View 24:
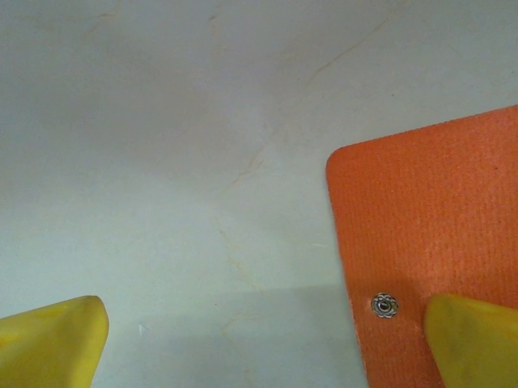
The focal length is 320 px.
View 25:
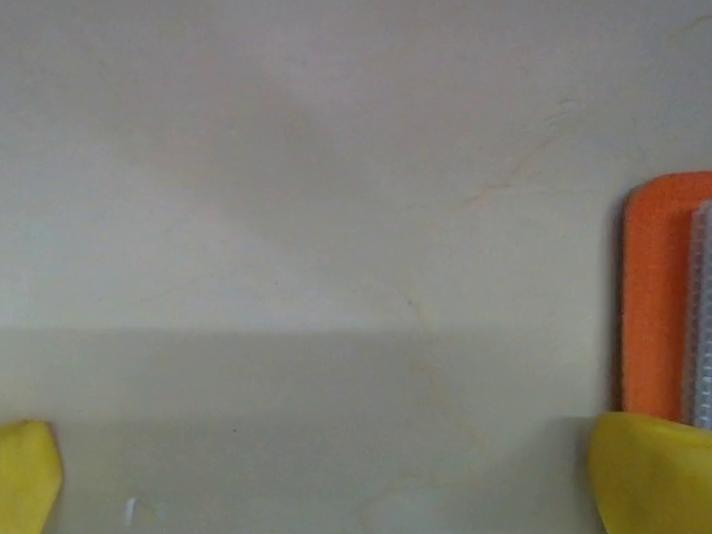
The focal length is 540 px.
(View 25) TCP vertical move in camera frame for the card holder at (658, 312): up
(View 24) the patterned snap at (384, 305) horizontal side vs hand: right
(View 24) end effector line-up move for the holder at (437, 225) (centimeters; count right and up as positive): (+5, +2)
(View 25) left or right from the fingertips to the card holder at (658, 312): right
